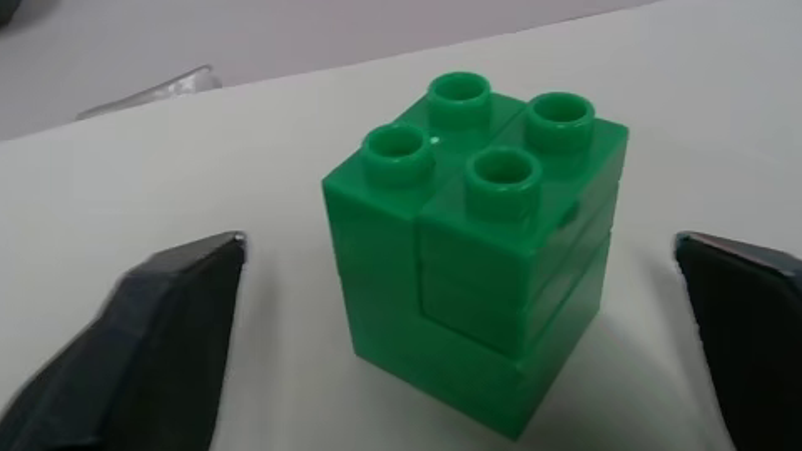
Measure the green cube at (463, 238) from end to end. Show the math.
Physical size ≈ 4.8 cm
Edges: (390, 371), (544, 93)
Size in pixels = √((544 - 390)² + (371 - 93)²) = 318 px
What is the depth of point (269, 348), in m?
0.11
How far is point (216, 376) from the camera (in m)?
0.10
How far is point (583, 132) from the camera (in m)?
0.09
